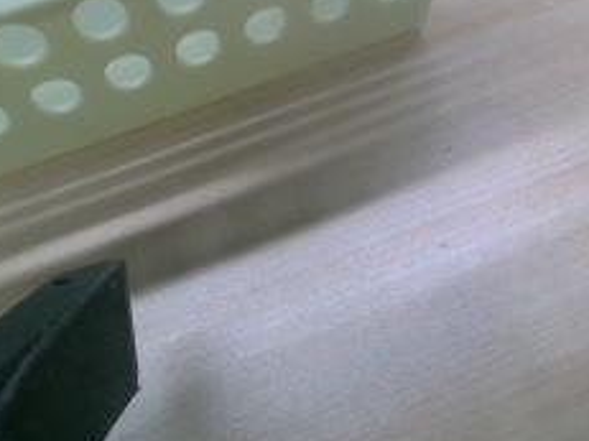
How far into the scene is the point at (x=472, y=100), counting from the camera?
13.9 cm.
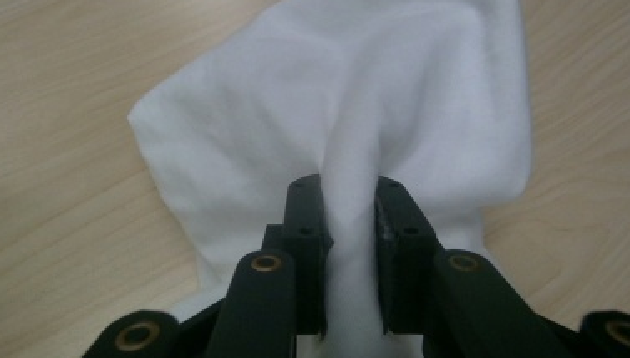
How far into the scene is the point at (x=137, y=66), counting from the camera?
19.5 cm.
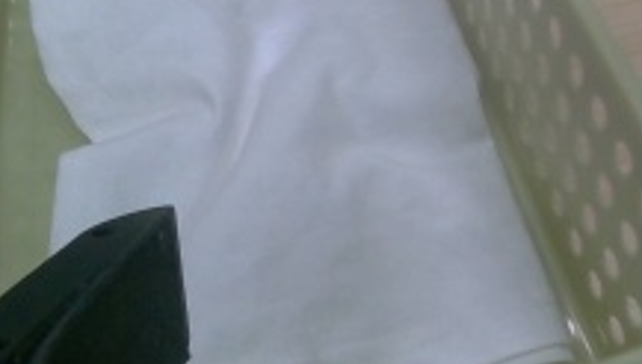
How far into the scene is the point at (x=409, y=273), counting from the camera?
20.2 cm.
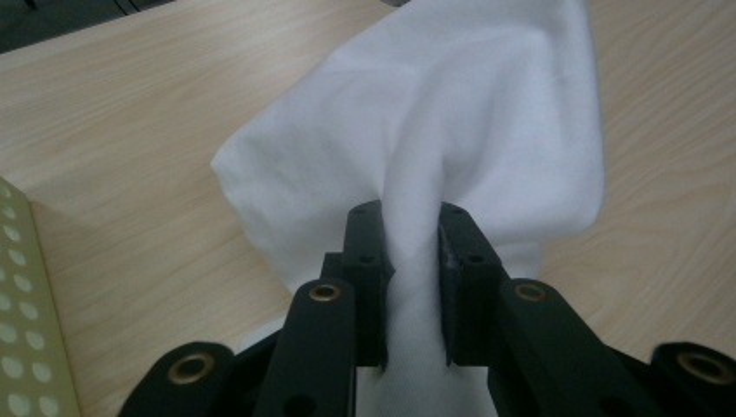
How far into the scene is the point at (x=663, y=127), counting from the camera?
25.7 cm.
